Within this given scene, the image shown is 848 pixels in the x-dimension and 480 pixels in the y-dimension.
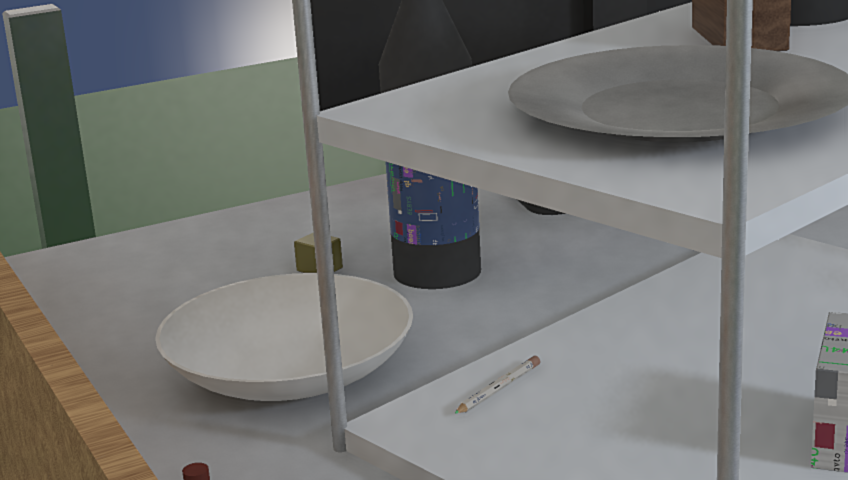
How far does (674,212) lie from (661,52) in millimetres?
253

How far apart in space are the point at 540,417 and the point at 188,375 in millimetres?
246

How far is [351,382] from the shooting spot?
97.9cm

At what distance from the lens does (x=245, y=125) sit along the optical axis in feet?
15.538

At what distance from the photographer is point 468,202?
1156 millimetres

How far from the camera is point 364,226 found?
131.9cm

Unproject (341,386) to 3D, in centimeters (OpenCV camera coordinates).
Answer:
(-5.4, 9.6, 90.8)

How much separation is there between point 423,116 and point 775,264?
1.412 feet

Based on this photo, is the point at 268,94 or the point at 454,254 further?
the point at 268,94

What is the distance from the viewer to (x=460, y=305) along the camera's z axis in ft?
3.724

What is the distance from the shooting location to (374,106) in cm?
85.3

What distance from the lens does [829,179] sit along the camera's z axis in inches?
26.90

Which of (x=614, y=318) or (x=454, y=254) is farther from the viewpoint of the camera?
(x=454, y=254)

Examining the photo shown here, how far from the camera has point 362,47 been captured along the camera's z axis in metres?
1.294

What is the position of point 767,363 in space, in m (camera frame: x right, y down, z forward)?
(0.240, 0.086, 0.972)

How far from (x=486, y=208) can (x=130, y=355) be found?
40.8 cm

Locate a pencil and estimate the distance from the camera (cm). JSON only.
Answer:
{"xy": [498, 384], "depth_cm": 95.2}

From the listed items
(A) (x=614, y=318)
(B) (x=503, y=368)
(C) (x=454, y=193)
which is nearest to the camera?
(B) (x=503, y=368)
